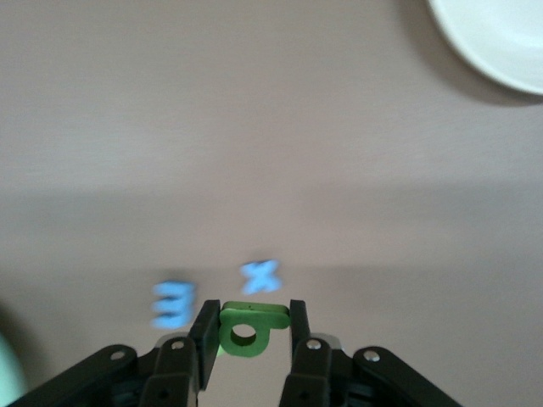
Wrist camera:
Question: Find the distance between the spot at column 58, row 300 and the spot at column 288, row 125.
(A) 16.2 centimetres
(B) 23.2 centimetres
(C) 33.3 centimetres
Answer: B

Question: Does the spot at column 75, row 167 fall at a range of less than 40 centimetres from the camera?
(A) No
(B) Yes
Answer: B

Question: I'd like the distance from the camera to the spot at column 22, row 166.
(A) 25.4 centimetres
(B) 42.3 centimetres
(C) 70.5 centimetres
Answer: A

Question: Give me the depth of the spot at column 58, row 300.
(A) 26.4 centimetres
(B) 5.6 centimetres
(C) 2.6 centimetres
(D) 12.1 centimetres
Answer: A

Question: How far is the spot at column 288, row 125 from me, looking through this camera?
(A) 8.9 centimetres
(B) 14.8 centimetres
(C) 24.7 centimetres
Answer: C

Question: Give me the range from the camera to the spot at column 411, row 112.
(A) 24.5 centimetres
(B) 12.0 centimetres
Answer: A

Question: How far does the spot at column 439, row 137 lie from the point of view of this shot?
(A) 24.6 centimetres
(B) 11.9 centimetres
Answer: A

